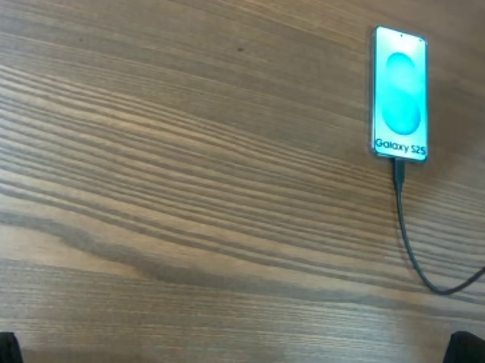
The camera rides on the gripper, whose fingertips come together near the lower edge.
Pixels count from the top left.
the phone distance (gripper tips): 44 cm
